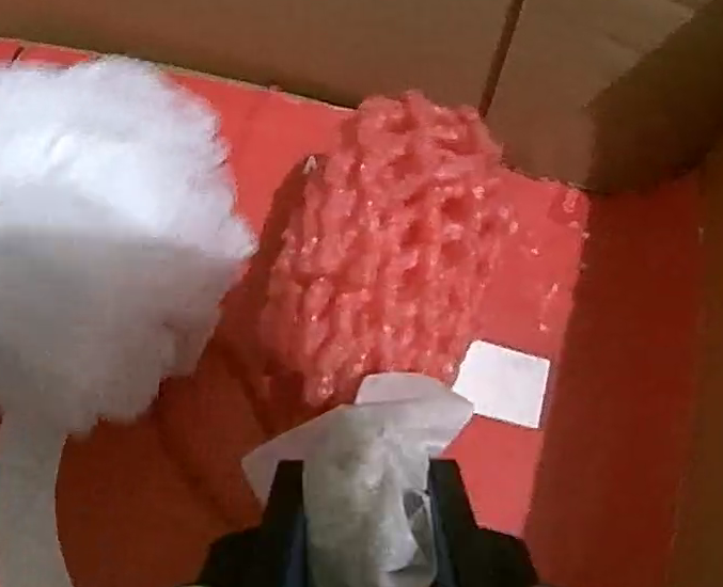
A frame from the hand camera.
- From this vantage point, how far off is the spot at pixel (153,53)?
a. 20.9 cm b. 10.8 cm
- a
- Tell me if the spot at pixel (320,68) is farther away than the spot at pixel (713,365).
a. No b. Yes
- b
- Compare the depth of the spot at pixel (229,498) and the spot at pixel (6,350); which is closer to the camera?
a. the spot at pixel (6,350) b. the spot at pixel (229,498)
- a
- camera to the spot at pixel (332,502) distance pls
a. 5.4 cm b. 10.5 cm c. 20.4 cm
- b
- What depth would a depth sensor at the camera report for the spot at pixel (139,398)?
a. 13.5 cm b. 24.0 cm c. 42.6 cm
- a
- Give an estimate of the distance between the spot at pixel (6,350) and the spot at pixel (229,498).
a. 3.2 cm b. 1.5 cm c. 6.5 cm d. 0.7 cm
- c
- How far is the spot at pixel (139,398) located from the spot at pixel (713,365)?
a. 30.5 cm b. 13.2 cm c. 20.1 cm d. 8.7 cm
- b
